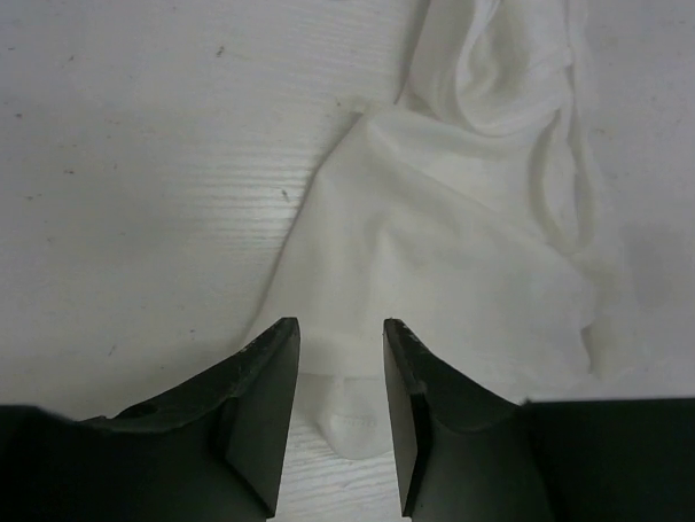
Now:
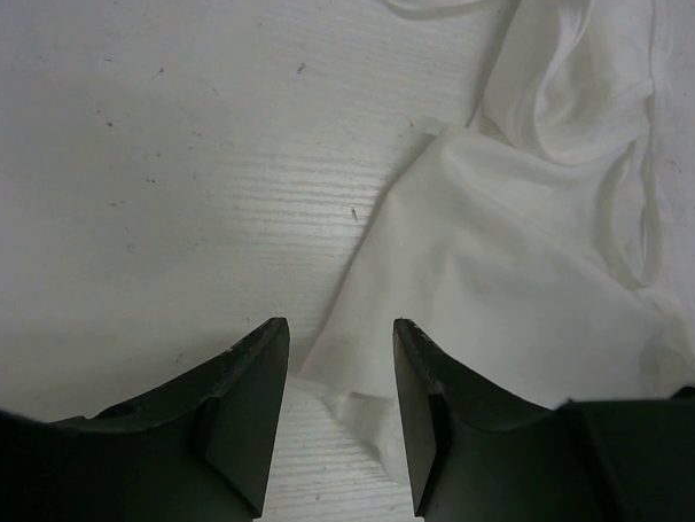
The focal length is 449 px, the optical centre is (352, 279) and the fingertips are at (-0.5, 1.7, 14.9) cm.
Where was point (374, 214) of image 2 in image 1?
[306, 195]
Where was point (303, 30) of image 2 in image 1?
[220, 12]
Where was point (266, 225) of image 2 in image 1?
[194, 211]
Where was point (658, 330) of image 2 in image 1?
[593, 291]
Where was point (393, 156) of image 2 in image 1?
[321, 136]
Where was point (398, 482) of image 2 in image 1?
[349, 458]
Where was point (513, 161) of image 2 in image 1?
[440, 135]
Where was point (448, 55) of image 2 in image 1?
[372, 34]
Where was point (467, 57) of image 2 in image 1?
[390, 35]
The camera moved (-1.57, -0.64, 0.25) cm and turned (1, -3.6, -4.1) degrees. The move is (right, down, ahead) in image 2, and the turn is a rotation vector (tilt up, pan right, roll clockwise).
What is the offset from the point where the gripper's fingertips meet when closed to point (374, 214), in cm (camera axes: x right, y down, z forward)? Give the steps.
In image 1: (306, 195)
Lens distortion: small
With the camera's turn undone = (306, 195) rotated by (-1, 3.6, 4.1) degrees = (340, 201)
Shift in x = 340 - 374 = -34 px
Pixels from centre = 340 - 352 = -12 px
Depth = (focal length * move right - pixels from centre * move ahead) / shift = (449 * (-1.57) - (-12) * 0.25) / (-34) = (-704.93 - (-3)) / (-34) = -701.93 / (-34) = 20.6 cm
Right of the camera = (x - centre x) * depth / focal length = (374 - 352) * 20.6 / 449 = 1.0 cm
Down from the camera = (y - centre y) * depth / focal length = (214 - 279) * 20.6 / 449 = -3.0 cm
From the fingertips = (right, down, depth) - fingertips = (1.0, -3.0, 20.6) - (-0.5, 1.7, 14.9) = (1.5, -4.7, 5.7) cm
Would closing now pinch that exact spot? no
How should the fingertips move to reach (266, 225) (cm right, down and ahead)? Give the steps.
In image 1: (194, 211)
Lens distortion: small
With the camera's turn undone = (194, 211) rotated by (-1, 3.6, 4.1) degrees = (230, 210)
Shift in x = 230 - 266 = -36 px
Pixels from centre = 230 - 352 = -122 px
Depth = (focal length * move right - pixels from centre * move ahead) / shift = (449 * (-1.57) - (-122) * 0.25) / (-36) = (-704.93 - (-30.5)) / (-36) = -674.43 / (-36) = 18.7 cm
Right of the camera = (x - centre x) * depth / focal length = (266 - 352) * 18.7 / 449 = -3.6 cm
Down from the camera = (y - centre y) * depth / focal length = (225 - 279) * 18.7 / 449 = -2.2 cm
From the fingertips = (right, down, depth) - fingertips = (-3.6, -2.2, 18.7) - (-0.5, 1.7, 14.9) = (-3.1, -3.9, 3.8) cm
Would closing now pinch that exact spot? no
